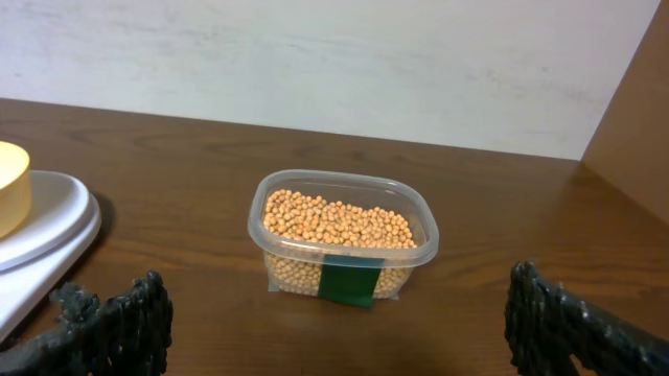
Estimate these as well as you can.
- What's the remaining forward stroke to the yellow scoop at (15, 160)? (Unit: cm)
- The yellow scoop at (15, 160): 19 cm.
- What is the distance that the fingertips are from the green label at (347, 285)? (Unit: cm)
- approx 19 cm
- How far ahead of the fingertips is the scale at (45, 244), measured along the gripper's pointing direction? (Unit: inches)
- 6 in.
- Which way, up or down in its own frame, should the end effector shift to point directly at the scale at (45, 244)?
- It's down in the gripper's frame.
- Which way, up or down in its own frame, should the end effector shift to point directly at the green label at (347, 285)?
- Move the gripper down.
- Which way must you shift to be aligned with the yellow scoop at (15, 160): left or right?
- Looks like left.
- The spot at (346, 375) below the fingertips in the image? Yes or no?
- Yes.
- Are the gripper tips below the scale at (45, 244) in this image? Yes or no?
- Yes.
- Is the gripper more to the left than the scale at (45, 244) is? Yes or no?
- No.
